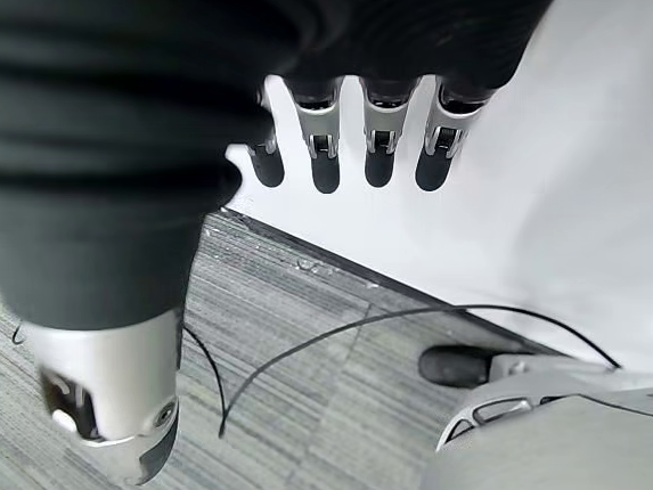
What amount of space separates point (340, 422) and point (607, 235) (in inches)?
18.62

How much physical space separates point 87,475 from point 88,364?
88.1 centimetres

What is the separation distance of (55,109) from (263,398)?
26.22 inches

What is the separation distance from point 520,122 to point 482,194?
8.8cm

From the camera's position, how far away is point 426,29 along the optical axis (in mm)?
70

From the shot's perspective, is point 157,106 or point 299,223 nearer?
point 157,106

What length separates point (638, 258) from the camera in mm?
313

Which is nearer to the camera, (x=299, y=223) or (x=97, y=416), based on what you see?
(x=97, y=416)

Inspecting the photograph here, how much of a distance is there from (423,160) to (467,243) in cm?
27.5

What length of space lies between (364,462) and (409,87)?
61.9cm

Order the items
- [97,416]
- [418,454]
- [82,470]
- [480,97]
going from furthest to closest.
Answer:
[82,470]
[418,454]
[480,97]
[97,416]

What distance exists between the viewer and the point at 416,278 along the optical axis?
585 millimetres

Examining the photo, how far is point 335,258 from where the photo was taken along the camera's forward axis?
2.194ft

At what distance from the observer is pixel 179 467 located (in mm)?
644

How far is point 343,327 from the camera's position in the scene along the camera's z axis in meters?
0.634

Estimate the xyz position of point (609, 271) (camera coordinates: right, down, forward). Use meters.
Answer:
(0.262, 0.025, 0.347)

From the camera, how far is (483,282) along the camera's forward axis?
0.488m

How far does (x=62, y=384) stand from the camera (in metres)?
0.072

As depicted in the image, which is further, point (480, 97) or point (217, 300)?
point (217, 300)

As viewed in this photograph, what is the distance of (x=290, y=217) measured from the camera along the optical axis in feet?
2.035

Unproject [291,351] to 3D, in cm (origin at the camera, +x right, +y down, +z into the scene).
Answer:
(-6.5, 19.5, 64.5)

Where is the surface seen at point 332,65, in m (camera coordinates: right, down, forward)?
(0.001, -0.035, 0.074)

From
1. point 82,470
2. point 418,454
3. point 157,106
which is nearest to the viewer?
point 157,106
